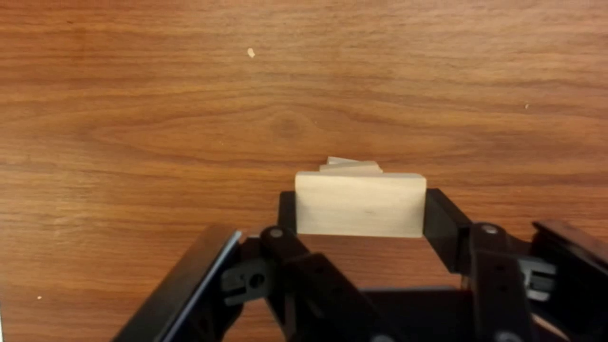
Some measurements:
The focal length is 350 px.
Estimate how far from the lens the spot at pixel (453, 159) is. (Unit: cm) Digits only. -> 22.0
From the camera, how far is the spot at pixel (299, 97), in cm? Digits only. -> 22.1
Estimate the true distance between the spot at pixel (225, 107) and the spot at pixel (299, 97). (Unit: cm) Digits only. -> 4.8
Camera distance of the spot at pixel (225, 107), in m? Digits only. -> 0.225
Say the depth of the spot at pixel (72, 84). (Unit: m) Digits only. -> 0.230
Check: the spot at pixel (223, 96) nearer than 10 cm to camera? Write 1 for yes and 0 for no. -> 0
